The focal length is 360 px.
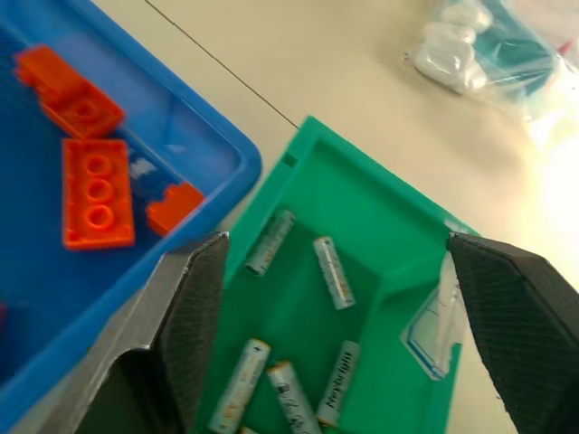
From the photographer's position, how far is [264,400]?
0.194 metres

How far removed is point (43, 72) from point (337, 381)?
24.2cm

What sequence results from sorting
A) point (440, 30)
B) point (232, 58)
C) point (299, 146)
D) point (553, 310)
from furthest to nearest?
point (440, 30) > point (232, 58) > point (299, 146) > point (553, 310)

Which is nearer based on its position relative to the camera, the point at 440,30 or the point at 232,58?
the point at 232,58

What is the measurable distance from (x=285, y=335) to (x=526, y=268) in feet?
0.531

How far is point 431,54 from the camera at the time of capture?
1.180ft

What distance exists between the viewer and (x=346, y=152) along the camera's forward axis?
0.588 ft

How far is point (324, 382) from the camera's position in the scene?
0.209m

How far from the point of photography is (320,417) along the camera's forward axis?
19.6 centimetres

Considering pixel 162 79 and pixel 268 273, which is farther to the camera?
pixel 268 273

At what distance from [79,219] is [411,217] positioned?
6.80 inches

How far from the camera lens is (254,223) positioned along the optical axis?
0.158 m

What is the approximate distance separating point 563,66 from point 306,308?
1.201 feet

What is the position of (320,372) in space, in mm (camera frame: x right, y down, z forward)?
(21, 93, 211)

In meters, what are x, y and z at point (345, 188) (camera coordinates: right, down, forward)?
(0.033, -0.016, 0.199)

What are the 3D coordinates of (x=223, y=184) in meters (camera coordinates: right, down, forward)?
(-0.028, -0.015, 0.164)

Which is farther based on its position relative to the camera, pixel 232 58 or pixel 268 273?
pixel 232 58

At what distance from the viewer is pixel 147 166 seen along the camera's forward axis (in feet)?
0.712

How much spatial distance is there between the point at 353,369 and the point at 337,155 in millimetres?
127

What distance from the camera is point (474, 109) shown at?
0.384 meters

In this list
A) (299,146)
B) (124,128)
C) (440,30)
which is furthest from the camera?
(440,30)

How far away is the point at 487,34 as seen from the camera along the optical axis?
0.379 meters

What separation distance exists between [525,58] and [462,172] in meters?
0.154
